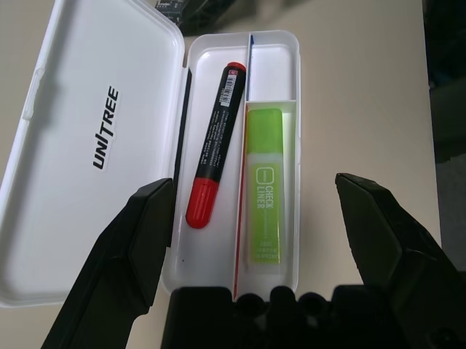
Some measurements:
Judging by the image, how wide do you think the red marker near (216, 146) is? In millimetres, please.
17 millimetres

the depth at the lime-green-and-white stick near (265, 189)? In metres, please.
0.190 metres

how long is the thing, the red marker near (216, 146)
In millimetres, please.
126 millimetres

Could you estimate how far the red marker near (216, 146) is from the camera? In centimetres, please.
20.0 centimetres

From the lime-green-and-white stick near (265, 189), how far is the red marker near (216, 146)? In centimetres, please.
4.5 centimetres

